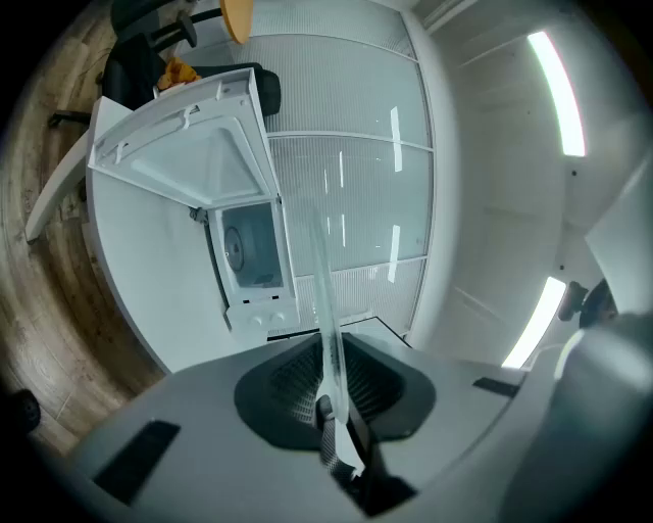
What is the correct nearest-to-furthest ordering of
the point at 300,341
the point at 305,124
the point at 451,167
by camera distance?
the point at 300,341 < the point at 305,124 < the point at 451,167

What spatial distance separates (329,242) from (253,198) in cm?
88.8

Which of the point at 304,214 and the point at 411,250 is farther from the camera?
the point at 411,250

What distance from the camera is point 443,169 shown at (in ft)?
4.13

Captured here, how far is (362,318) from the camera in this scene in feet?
5.26

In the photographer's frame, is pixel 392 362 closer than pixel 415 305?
Yes

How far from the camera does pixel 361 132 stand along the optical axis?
1000 mm

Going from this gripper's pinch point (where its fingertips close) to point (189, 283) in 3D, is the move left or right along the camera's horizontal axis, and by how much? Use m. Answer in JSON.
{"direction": "left", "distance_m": 0.348}

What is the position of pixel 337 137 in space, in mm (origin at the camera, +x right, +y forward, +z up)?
(67, 982, 932)

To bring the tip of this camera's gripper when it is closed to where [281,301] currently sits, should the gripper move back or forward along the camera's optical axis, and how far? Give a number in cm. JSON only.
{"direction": "forward", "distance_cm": 38.5}

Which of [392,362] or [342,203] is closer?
[392,362]

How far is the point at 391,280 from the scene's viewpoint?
5.031 ft

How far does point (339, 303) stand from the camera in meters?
1.47

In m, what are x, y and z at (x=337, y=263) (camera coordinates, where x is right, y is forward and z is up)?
(0.077, 1.326, -0.022)

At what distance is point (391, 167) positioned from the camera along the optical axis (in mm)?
1152

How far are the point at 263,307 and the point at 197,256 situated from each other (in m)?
0.25

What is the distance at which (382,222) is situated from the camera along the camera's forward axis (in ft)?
4.26

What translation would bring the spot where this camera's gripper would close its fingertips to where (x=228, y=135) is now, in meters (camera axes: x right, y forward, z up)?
(-0.138, 0.036, 0.216)

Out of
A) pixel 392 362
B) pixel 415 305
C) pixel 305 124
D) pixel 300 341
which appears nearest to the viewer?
pixel 392 362

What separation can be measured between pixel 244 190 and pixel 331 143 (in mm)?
987

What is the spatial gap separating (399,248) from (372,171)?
765 mm

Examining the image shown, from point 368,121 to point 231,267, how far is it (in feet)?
4.67

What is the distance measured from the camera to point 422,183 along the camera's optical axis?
1.27 metres

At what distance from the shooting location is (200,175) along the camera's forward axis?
0.21 m

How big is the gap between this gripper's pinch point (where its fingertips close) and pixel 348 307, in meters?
1.48

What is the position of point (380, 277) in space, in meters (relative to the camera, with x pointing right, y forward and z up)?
(0.516, 1.487, -0.168)

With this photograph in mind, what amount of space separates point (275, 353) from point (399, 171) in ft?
5.04
